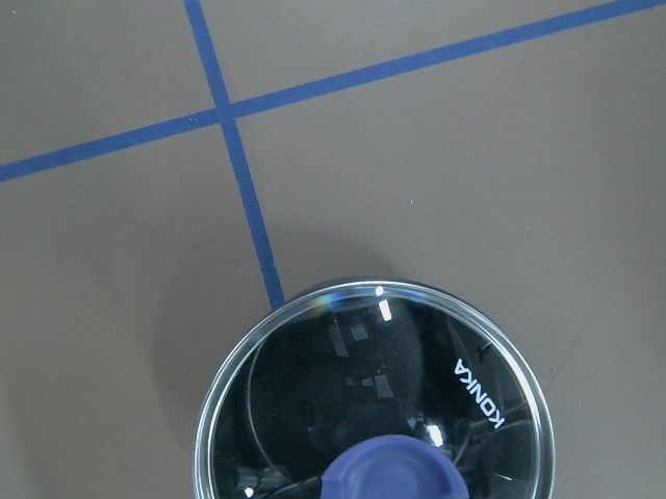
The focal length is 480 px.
Along the viewing direction, how far away is the knob at [396, 474]?
Answer: 184 millimeters
Can you estimate how far the spot at [28, 307] is from the knob at [396, 474]?
Answer: 265 millimeters
How far is the spot at [227, 114] from the spot at [151, 114]?
Answer: 49 millimeters
